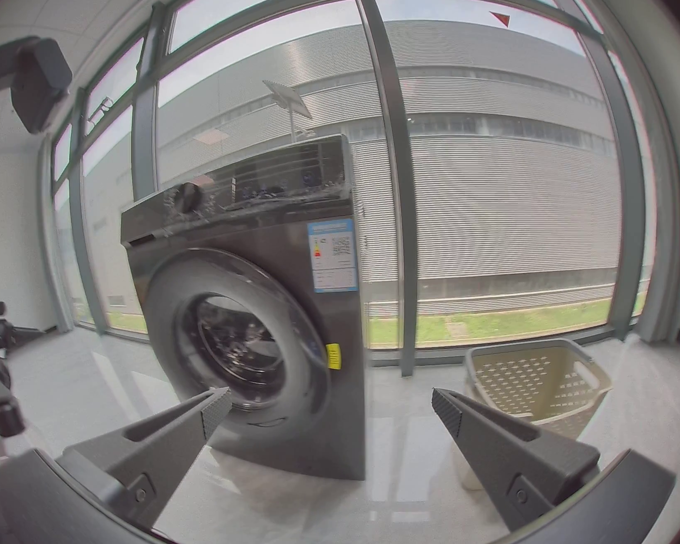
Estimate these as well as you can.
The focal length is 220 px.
[request] Along the viewing direction, how far away is the point at (380, 237)? Roughly is fine.
[reply] 94 cm
[request] How far is the point at (482, 359) from me, looking through this camera? Roughly is fine.
[reply] 52 cm
[request] Which of the point at (251, 457) and the point at (332, 100) is the camera farther from?
[reply] the point at (332, 100)
[request] Quick check: how far is the point at (332, 100) from the point at (322, 469)? Roughly is fine.
[reply] 140 cm
[request] Estimate the distance from the camera to the point at (322, 469). Roughly is fine.
[reply] 46 cm
[request] Need depth of the point at (393, 116) from the camera. Roughly is fine.
[reply] 69 cm
